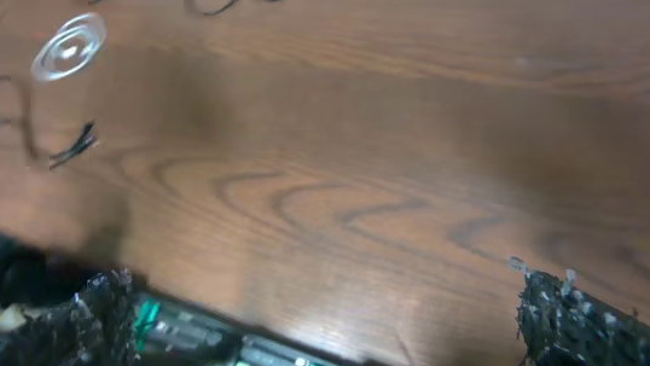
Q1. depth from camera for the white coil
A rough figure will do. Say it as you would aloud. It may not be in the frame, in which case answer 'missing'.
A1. Thirty inches

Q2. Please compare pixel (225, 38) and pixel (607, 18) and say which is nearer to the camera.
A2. Pixel (607, 18)

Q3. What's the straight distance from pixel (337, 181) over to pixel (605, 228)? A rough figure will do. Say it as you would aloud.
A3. Twelve inches

